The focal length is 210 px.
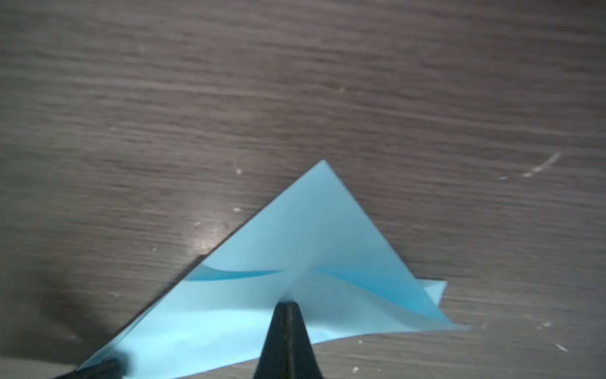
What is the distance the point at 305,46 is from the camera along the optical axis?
0.213 ft

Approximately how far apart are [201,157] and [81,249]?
0.221ft

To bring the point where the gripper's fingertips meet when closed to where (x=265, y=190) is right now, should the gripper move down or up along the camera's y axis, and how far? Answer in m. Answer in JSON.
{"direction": "up", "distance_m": 0.051}

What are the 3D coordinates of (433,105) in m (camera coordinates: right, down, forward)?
(0.047, -0.026, 0.069)

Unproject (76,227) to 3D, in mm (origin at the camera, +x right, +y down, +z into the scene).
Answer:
(-87, 14, 86)

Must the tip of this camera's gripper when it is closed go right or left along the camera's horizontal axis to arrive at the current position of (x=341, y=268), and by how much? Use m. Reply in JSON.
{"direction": "right", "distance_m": 0.022}

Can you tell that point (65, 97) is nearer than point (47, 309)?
Yes

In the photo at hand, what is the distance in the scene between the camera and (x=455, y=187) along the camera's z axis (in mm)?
77

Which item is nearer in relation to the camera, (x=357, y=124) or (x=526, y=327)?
(x=357, y=124)

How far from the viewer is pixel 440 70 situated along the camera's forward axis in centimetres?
6.6

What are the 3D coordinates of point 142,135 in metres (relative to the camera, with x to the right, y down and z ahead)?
(-0.052, -0.018, 0.074)

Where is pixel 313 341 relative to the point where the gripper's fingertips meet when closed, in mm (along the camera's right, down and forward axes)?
(12, 16, 5)

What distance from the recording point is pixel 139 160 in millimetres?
77

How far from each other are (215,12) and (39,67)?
0.061 m

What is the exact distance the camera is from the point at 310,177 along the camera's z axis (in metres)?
0.077

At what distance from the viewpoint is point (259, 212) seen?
8.2cm

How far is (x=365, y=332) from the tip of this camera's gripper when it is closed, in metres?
0.037

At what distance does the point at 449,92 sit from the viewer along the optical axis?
0.068m

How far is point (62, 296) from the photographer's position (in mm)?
97

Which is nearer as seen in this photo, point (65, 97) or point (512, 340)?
point (65, 97)

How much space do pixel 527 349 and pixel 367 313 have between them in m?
0.080

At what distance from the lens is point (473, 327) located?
9.6 centimetres

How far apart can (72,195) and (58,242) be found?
0.023m

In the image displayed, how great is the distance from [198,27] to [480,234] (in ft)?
0.396

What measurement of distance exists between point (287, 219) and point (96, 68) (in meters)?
0.079
